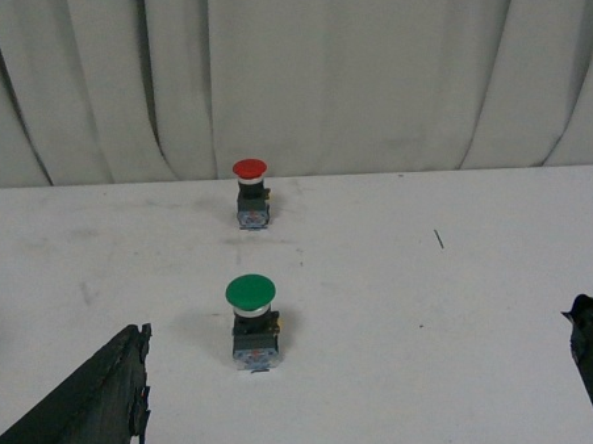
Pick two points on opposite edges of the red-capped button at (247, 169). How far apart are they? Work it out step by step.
Physical size ≈ 3.6 cm
Endpoints: (233, 169), (266, 169)
Size in pixels = 266 - 233 = 33 px
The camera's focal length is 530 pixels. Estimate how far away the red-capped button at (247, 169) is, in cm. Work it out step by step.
Distance from the camera = focal length × physical size / size in pixels = 530 × 3.6 / 33 = 57.8 cm
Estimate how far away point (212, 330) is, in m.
0.470
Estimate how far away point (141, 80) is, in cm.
61.4
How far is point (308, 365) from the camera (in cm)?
43.1
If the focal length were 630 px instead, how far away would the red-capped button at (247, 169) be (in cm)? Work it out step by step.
Distance from the camera = focal length × physical size / size in pixels = 630 × 3.6 / 33 = 68.7 cm
